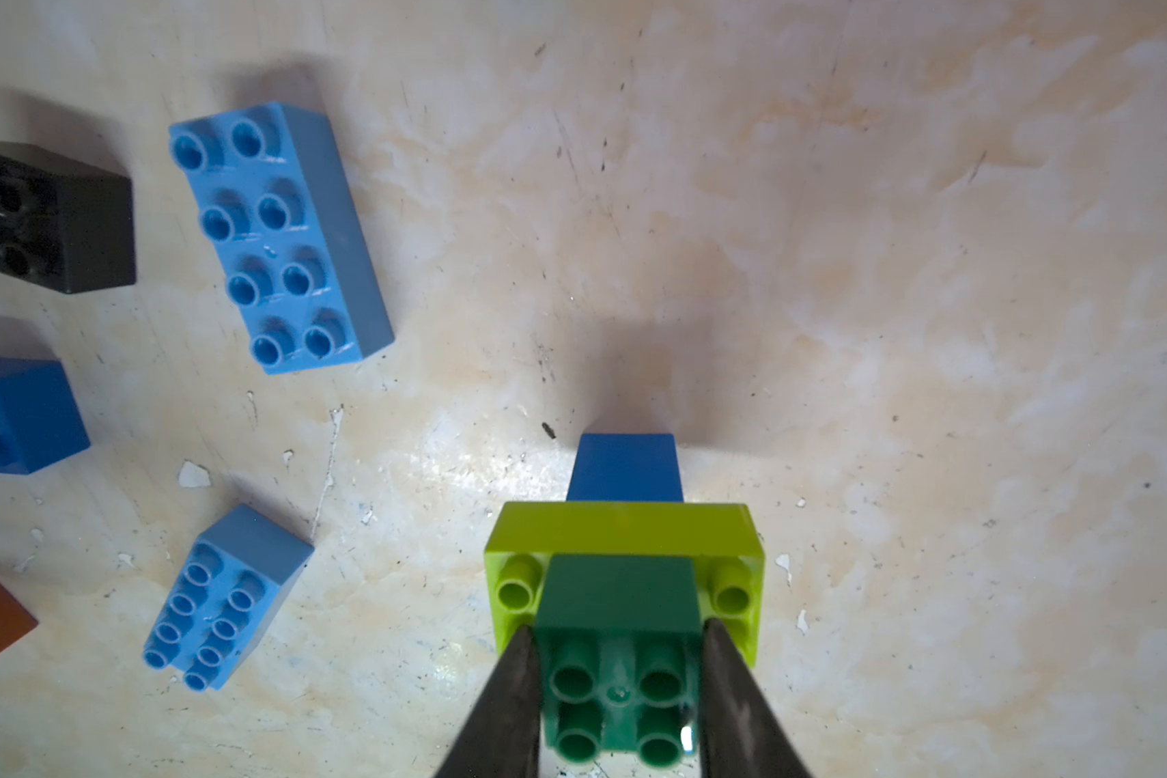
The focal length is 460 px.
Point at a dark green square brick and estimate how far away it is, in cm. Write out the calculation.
Pixel: (620, 595)
Edge pixels: (540, 658), (699, 663)
Apparent size = sqrt((699 - 540)^2 + (663 - 658)^2) = 159 px
Physical size ≈ 2.9 cm
Depth = focal length * physical size / apparent size = 460 * 2.9 / 159 = 8.4 cm
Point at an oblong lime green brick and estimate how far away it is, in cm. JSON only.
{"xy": [623, 532], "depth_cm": 9.8}
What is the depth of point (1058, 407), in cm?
14.7
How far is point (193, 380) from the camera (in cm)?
16.0
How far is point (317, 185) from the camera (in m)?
0.123
